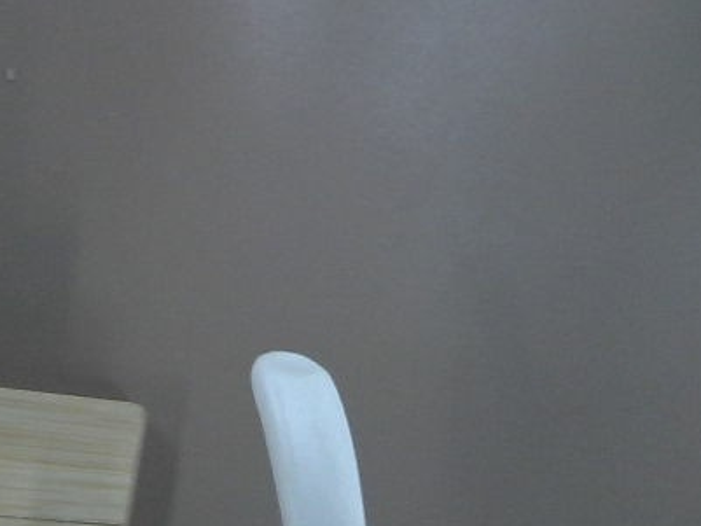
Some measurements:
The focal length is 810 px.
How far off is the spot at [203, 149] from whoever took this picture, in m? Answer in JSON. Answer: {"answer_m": 0.280}
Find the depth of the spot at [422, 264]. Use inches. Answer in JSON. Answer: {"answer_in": 11.7}
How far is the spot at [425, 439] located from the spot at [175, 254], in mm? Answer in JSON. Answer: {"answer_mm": 105}
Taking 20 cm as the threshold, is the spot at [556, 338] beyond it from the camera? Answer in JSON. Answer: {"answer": true}
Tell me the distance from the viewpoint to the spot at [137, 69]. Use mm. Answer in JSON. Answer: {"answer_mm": 279}
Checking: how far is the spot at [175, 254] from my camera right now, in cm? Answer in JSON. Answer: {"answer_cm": 26.7}
